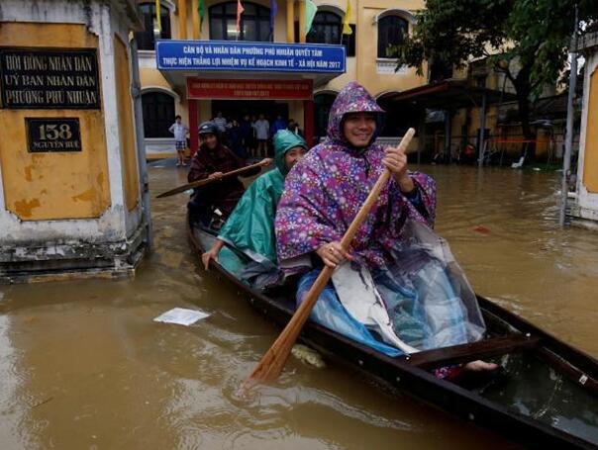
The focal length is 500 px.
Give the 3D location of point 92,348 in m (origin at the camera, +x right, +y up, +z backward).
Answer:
(-1.29, -0.77, -3.12)

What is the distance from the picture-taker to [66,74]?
13.6ft

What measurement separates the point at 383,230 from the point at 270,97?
1400cm

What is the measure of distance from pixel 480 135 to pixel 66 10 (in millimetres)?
15233

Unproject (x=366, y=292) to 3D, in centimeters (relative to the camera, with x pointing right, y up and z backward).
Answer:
(38, -37, -277)

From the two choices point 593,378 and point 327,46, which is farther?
point 327,46

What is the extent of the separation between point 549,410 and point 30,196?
412cm

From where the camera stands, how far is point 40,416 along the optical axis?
239 centimetres

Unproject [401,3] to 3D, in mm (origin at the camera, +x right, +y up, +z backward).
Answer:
(3934, 8513, -19156)

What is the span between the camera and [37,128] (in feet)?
13.7

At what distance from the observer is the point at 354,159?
300 centimetres

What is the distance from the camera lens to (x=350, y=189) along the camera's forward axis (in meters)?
2.96

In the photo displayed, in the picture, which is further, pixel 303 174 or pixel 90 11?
pixel 90 11

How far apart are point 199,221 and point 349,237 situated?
12.6ft

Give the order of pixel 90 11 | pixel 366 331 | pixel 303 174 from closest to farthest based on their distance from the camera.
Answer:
pixel 366 331 < pixel 303 174 < pixel 90 11

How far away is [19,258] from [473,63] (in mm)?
19099

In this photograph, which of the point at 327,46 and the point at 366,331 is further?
the point at 327,46

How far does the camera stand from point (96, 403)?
250 cm

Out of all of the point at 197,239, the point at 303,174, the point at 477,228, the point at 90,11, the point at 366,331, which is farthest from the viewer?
the point at 477,228

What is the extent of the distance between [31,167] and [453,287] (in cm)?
354

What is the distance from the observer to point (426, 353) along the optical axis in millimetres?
2246

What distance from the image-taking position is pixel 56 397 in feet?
8.38

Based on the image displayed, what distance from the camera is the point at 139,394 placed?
8.53 feet
